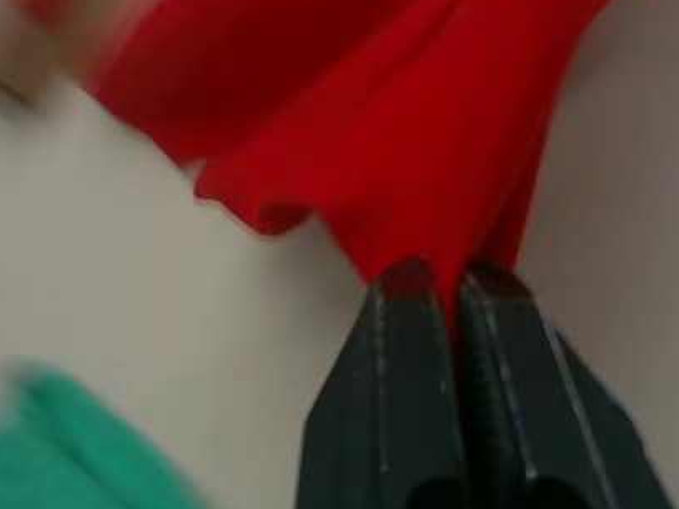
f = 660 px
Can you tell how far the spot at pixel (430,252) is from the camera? 0.089 m
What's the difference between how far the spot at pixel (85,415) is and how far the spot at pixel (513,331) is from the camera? 0.184 m
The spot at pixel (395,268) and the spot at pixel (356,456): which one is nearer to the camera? the spot at pixel (356,456)
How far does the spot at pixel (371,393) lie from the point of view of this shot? 0.064 m
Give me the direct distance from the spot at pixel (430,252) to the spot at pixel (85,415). 0.205 m
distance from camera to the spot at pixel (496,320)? 0.070 m
